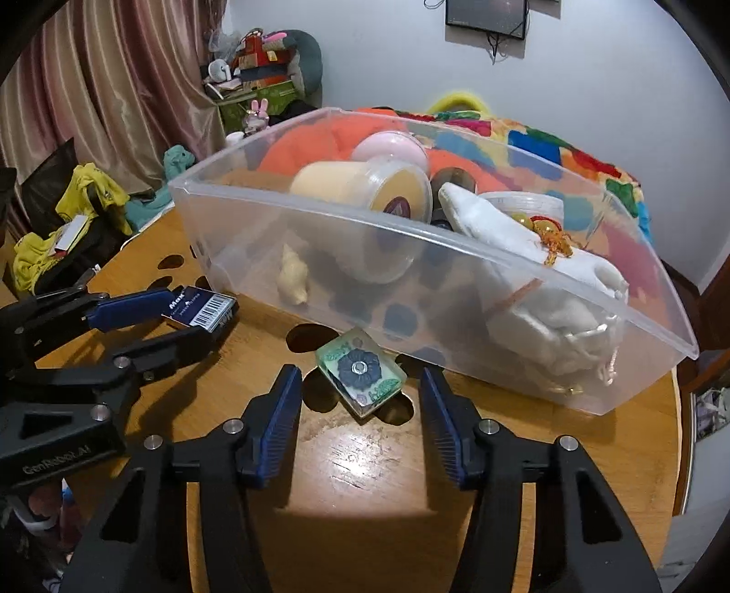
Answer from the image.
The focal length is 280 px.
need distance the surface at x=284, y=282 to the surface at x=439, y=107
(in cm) 162.7
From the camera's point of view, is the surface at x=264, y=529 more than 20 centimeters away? No.
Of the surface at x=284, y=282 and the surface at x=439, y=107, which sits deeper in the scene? surface at x=439, y=107
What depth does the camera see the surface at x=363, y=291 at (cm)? 11.1
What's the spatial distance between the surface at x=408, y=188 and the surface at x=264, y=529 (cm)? 16.9
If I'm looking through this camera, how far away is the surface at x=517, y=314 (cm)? 9.0
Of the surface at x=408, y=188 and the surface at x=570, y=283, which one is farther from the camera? surface at x=408, y=188
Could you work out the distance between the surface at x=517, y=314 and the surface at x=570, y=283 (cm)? 2.5
